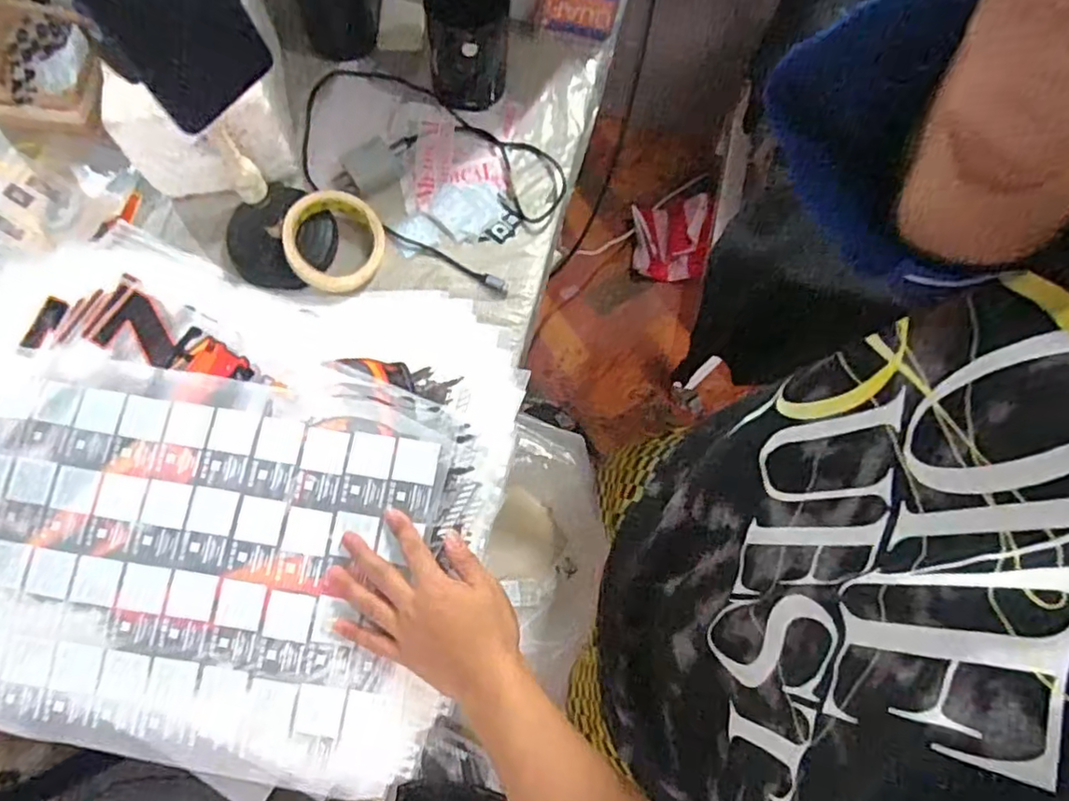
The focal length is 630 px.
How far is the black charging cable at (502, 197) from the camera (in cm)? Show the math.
Endpoints: (306, 98), (548, 224)
True span ≈ 28.0 cm
Span in the image = √((548 - 306)² + (224 - 98)²) = 273 px
Depth = focal length × true span / span in the image = 630 × 28.0 / 273 = 64.6 cm
